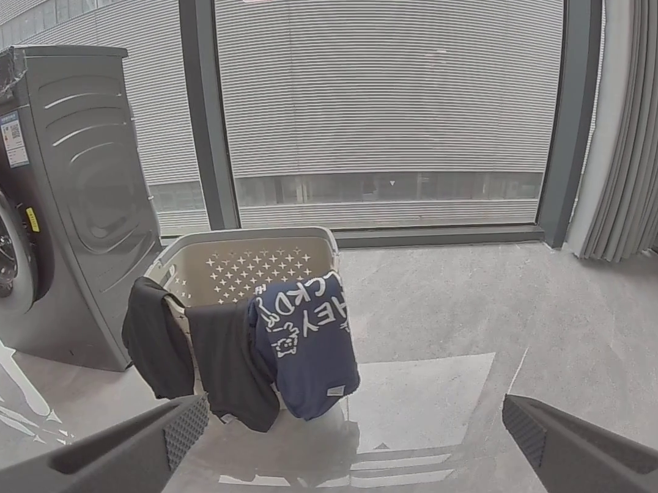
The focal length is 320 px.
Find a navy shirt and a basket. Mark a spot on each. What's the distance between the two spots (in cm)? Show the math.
Navy shirt: pixel (303, 325), depth ≈ 50.1 cm
Basket: pixel (221, 267), depth ≈ 75.8 cm
Gap in the image plane ≈ 25.1 cm
Depth gap = 75.8 − 50.1 = 25.7 cm
Distance = √(gap in the image plane² + depth gap²) = √(25.1² + 25.7²) = 35.9 cm
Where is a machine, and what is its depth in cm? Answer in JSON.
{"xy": [62, 179], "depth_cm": 54.5}
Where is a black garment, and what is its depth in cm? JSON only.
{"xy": [238, 387], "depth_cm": 53.4}
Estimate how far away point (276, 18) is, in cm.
101.7
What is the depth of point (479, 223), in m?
1.441
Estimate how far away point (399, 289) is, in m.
1.099
